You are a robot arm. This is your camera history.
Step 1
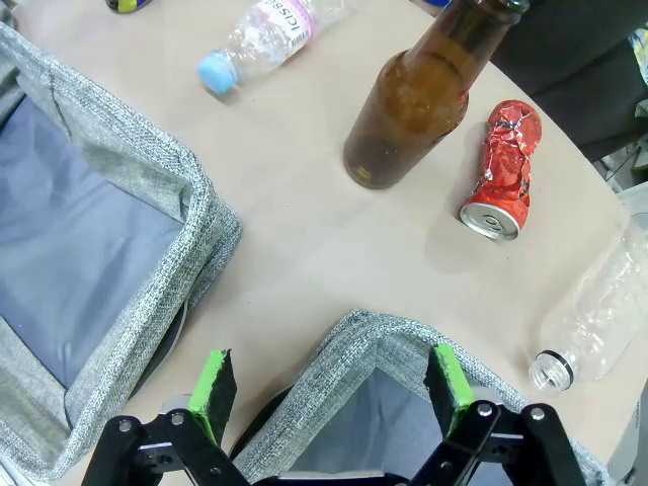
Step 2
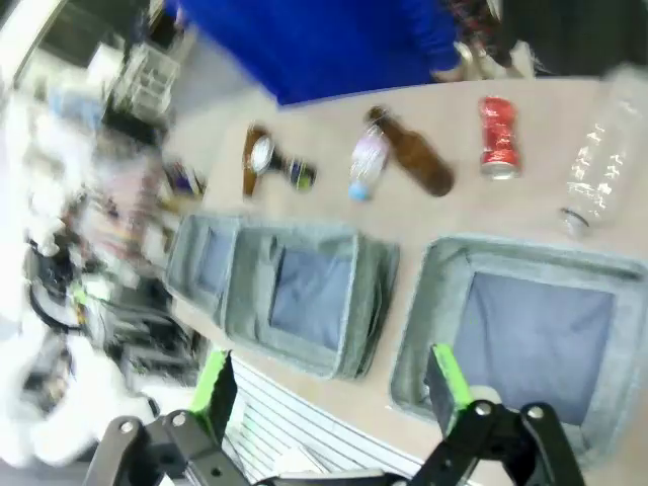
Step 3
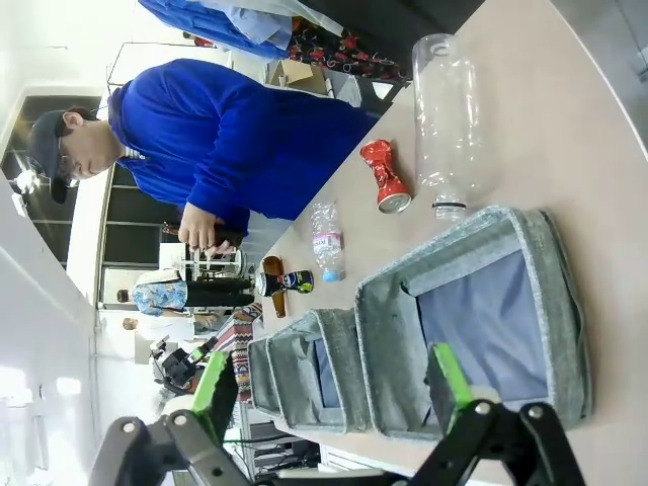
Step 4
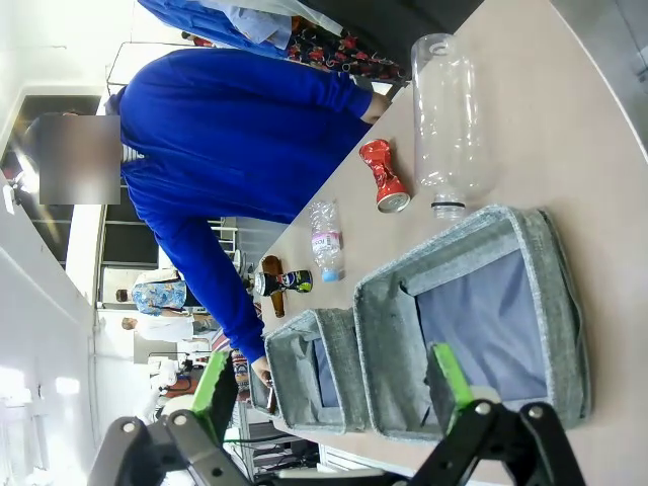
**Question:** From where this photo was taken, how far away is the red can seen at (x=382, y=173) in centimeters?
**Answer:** 55

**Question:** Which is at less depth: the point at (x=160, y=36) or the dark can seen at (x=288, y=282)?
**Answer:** dark can seen at (x=288, y=282)

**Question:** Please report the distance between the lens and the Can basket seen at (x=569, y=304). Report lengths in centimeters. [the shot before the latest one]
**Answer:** 27

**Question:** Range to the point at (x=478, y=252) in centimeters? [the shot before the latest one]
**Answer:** 40

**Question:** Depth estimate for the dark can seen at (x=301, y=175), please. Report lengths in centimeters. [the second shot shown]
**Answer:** 72

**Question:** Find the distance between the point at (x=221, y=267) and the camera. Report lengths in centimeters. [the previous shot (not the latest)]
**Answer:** 538

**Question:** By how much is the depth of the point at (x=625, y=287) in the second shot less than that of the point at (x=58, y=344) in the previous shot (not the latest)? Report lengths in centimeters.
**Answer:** 304

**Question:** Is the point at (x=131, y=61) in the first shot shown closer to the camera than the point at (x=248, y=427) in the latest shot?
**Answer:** Yes.

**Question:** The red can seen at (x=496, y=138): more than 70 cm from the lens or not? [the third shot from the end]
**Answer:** No.

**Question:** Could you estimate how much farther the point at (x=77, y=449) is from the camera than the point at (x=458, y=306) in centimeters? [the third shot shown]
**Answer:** 279

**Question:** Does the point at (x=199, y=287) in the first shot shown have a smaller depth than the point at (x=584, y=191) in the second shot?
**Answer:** Yes.

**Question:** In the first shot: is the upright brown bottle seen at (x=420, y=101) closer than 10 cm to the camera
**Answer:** No.

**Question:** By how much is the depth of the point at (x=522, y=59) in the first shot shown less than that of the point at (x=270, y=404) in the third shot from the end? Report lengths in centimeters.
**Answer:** 29

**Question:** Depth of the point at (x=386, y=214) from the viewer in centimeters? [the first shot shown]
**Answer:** 29

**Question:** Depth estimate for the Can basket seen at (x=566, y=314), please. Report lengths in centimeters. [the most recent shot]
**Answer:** 26

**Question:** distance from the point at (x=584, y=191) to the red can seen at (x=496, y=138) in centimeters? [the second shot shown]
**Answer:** 14

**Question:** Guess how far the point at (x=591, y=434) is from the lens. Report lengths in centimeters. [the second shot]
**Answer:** 29

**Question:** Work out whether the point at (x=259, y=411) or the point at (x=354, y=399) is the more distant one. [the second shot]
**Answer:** point at (x=259, y=411)

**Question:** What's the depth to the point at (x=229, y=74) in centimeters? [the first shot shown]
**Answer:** 25

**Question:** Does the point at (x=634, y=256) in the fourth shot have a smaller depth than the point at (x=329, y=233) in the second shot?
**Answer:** Yes.

